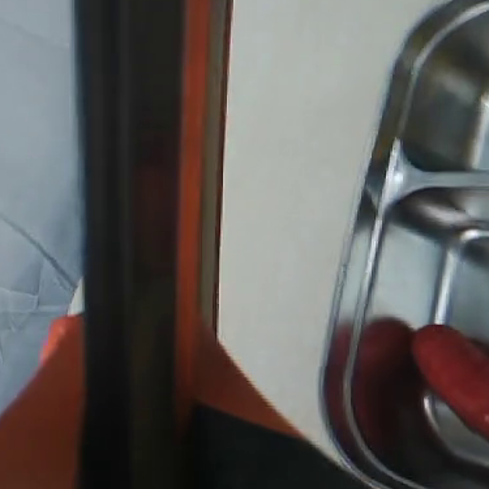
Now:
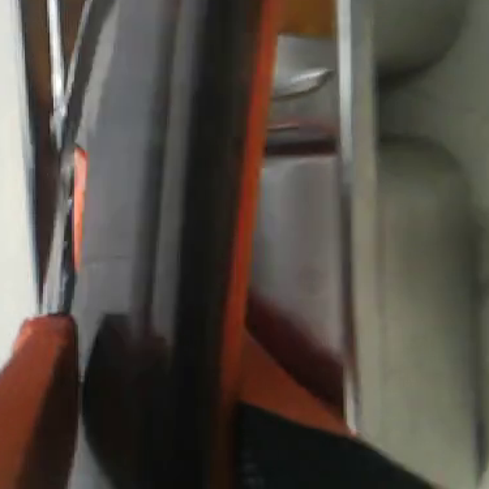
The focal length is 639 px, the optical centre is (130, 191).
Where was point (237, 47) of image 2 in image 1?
moved
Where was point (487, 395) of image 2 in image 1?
out of view
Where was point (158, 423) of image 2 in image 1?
moved
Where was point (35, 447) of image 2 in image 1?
on the gripper
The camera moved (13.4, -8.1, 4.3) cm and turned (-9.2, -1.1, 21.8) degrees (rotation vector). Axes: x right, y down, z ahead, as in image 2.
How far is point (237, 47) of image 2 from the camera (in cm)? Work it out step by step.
Same point in image 1: it moved, so can't triangulate
Estimated depth ≈ 7.3 cm
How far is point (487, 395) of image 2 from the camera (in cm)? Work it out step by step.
Same point in image 1: out of view, so can't triangulate
Estimated depth ≈ 16.1 cm
